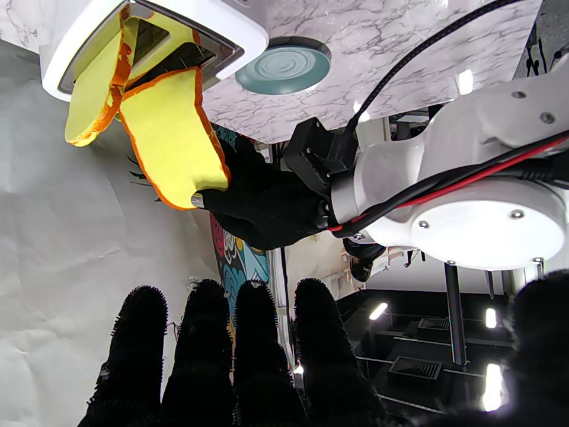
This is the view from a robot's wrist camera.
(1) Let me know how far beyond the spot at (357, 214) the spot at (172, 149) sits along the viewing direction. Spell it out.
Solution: eight centimetres
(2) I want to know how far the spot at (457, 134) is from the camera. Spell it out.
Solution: nineteen centimetres
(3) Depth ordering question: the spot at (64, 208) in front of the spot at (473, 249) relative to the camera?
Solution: no
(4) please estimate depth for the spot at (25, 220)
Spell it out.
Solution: sixty-nine centimetres
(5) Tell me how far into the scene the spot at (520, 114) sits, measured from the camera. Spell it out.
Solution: seventeen centimetres
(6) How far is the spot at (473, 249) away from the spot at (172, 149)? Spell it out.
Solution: twenty-seven centimetres
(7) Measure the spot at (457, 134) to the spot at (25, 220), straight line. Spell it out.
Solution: eighty-five centimetres
